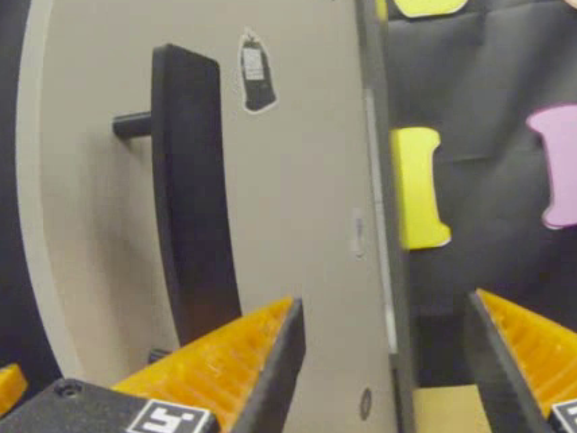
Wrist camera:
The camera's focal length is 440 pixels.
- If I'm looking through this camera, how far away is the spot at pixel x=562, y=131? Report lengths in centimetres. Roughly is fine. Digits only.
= 70
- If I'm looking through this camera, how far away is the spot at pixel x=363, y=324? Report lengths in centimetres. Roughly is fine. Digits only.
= 36
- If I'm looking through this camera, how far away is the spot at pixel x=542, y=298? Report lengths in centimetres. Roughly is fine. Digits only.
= 75
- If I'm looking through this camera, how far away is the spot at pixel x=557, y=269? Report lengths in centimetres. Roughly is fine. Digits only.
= 73
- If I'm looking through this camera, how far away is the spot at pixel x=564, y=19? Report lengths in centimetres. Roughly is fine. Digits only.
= 66
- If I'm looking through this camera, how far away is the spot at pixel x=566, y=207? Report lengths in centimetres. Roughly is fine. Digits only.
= 71
